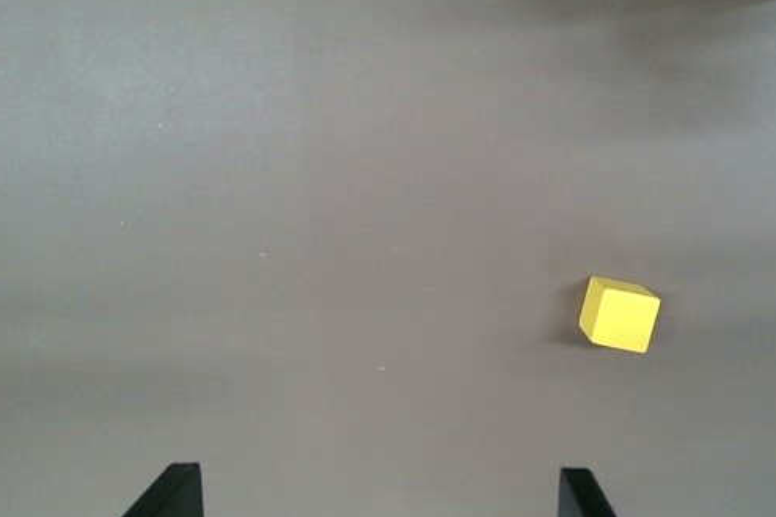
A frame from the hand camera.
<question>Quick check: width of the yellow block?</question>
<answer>6.2 cm</answer>
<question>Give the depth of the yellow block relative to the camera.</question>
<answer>51.1 cm</answer>
